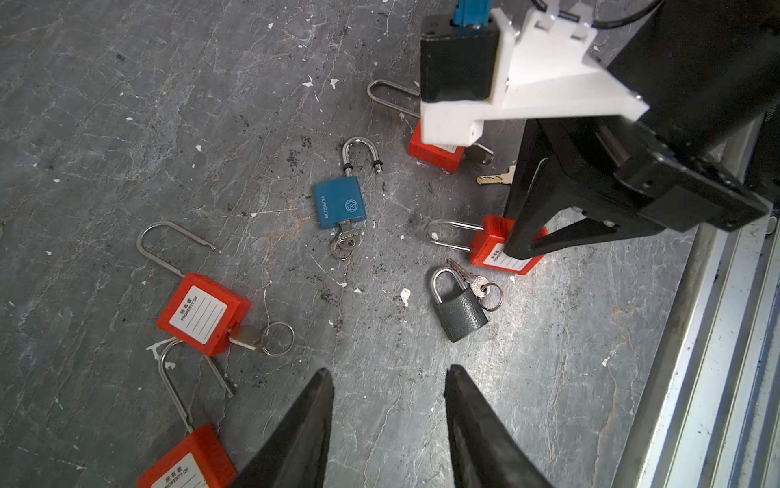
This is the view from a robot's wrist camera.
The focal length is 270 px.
Are the gripper and the blue padlock at pixel (340, 202) aligned to within 0.02 m?
=> No.
Compute the lateral displacement of the aluminium rail at pixel (695, 381) from the center of the fingertips. (in metres)
=> 0.243 right
lateral offset of the dark grey padlock at pixel (460, 308) from the gripper fingers in metres?
=> 0.056 right
how far is the dark grey padlock at pixel (460, 308) in front of gripper along the direction its pointing
(in metres) Leave out the unit.
=> 0.099
In the direction the fingers point, how far is the aluminium rail at pixel (695, 381) ahead of the jaws in metres? Leave out the unit.
=> 0.078
